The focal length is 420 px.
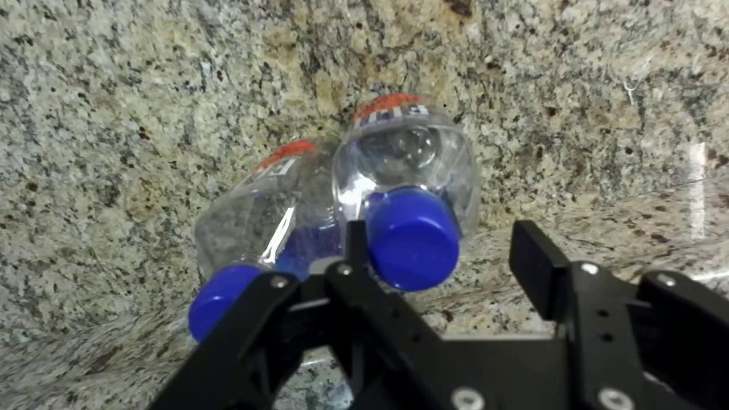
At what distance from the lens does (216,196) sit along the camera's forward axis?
0.327m

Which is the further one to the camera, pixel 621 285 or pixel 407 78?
pixel 407 78

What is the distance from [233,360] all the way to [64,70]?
0.306 meters

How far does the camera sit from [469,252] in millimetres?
306

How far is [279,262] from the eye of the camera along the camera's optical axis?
0.176 m

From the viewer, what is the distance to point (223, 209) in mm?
194

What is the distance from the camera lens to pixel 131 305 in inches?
14.53

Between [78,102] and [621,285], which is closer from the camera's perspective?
[621,285]

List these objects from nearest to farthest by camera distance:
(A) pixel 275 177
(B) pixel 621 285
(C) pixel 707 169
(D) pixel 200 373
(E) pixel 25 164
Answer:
1. (D) pixel 200 373
2. (B) pixel 621 285
3. (A) pixel 275 177
4. (C) pixel 707 169
5. (E) pixel 25 164

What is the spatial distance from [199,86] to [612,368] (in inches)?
11.69

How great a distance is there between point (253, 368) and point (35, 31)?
317 mm

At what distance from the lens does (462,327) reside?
0.226 m

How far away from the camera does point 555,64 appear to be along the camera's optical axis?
0.280 metres

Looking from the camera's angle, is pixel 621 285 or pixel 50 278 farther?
pixel 50 278

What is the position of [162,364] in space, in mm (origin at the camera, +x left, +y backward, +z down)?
(130, -266, 101)

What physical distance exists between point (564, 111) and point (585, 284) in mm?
211

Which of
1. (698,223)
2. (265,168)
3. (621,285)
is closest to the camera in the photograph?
(621,285)

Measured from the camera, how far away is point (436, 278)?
141mm

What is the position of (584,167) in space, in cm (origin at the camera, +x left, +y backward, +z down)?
(-15.8, -30.5, -2.8)

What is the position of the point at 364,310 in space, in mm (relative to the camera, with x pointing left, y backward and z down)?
(1, -97, 24)

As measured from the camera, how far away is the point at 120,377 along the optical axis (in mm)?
267

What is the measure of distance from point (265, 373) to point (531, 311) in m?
0.162

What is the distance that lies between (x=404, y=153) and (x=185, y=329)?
0.247 m
